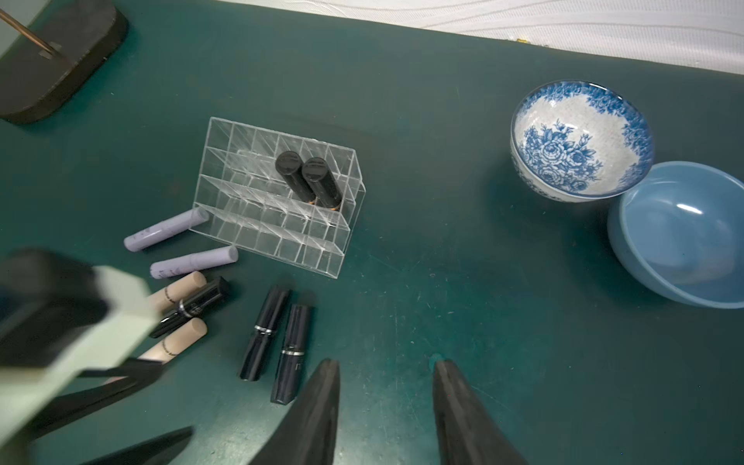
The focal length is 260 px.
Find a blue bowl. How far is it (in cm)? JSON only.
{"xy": [684, 233], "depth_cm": 25.0}
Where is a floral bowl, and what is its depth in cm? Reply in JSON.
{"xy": [579, 140], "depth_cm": 27.5}
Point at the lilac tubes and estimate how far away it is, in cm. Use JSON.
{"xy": [167, 229], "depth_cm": 28.2}
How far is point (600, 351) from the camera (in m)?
0.231
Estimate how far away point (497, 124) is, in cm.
31.1
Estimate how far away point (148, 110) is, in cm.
35.8
